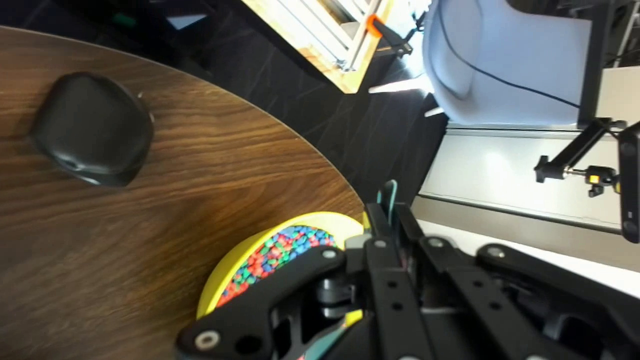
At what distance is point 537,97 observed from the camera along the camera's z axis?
1.603 meters

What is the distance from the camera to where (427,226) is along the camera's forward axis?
218.8 centimetres

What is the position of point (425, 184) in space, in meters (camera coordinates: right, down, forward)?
(0.643, 0.011, 2.306)

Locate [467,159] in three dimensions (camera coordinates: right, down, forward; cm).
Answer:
(87.3, -13.7, 221.2)

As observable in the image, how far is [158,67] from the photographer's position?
0.791 feet

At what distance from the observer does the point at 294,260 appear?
11.6 cm

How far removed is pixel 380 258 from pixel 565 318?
52 mm

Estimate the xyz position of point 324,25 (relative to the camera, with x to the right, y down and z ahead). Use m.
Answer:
(0.003, -0.257, 0.600)

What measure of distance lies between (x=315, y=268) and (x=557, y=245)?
6.505 ft

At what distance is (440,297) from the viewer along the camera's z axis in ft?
0.353

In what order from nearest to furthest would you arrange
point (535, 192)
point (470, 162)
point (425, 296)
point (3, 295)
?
point (425, 296), point (3, 295), point (535, 192), point (470, 162)

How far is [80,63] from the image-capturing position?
0.213m

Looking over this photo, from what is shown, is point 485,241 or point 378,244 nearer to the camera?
point 378,244

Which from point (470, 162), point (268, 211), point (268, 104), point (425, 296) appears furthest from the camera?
point (470, 162)

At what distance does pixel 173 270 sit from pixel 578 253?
1.904m

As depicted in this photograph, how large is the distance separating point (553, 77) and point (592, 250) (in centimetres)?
78.5

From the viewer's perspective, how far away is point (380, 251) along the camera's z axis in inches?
4.81

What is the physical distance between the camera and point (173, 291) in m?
0.272

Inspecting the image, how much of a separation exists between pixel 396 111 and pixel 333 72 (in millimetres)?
1341

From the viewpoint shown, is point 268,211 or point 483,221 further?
point 483,221

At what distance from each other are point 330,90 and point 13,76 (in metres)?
1.483

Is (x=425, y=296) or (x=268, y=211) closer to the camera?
(x=425, y=296)

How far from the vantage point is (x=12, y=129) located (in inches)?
7.87
